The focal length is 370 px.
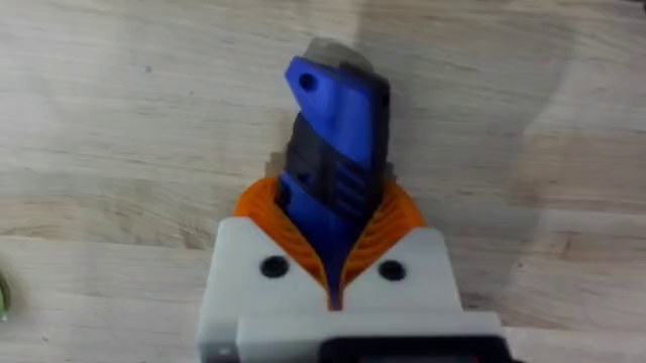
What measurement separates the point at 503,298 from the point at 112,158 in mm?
250

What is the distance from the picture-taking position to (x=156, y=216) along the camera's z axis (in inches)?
8.64

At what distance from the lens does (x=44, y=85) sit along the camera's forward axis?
0.189 m

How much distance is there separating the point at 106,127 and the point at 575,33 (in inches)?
9.34

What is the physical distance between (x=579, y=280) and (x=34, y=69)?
32.9 cm

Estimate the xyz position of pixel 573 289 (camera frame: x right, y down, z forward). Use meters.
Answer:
(0.154, 0.072, 0.231)

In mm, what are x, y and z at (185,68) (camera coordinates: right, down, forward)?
(-70, -54, 183)

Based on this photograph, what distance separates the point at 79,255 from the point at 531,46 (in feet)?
0.929

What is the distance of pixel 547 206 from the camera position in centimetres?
20.7

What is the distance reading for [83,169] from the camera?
0.208 m

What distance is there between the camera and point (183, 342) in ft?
0.864

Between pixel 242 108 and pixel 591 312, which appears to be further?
pixel 591 312

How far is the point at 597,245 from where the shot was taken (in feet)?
0.711

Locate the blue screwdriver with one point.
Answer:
(338, 131)

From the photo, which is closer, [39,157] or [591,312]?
[39,157]

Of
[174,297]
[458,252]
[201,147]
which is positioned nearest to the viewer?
[201,147]

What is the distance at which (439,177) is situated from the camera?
0.664ft

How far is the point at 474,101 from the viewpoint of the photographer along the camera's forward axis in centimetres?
18.4
